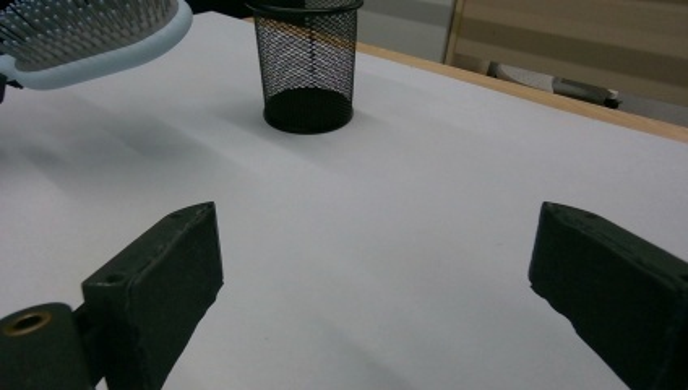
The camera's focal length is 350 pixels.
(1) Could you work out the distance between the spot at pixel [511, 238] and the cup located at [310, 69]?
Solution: about 18 cm
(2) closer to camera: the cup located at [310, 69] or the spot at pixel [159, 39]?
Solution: the spot at pixel [159, 39]
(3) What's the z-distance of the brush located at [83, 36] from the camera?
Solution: about 22 cm
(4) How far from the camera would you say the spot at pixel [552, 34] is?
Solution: about 119 cm
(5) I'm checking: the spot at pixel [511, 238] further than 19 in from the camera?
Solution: no
